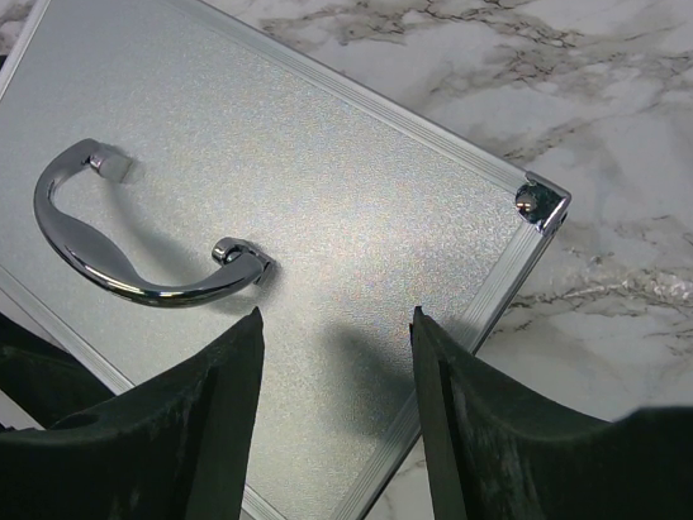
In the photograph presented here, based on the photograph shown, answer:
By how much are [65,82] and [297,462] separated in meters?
0.19

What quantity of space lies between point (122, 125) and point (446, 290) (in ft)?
0.51

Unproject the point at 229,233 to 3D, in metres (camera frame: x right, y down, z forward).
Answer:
(-0.045, -0.010, 0.193)

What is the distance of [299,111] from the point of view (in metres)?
0.19

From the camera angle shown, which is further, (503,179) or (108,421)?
(503,179)

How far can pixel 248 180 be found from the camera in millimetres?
192

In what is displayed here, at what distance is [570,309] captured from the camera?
0.975 ft

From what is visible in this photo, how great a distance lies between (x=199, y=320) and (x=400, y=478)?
199mm

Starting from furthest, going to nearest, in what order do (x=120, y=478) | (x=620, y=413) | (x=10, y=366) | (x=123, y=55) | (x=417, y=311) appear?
(x=620, y=413) > (x=10, y=366) > (x=123, y=55) > (x=417, y=311) > (x=120, y=478)

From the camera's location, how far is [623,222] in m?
0.29

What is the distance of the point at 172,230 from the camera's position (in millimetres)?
202

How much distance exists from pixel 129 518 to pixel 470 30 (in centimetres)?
34.2

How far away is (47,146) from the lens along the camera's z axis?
0.23 metres

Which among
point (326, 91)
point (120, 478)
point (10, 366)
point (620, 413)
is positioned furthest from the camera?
point (620, 413)

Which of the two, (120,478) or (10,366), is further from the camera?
(10,366)

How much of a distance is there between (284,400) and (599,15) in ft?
0.98

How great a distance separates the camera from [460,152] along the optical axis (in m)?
0.17

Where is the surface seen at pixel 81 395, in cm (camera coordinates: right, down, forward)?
(-13.1, 6.7, 24.6)

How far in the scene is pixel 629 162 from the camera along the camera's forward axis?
0.29 m

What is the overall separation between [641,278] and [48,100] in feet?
1.07

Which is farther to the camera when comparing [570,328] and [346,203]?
[570,328]

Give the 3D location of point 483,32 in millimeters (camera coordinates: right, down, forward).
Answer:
(90, -151, 325)

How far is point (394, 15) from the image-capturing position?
346mm
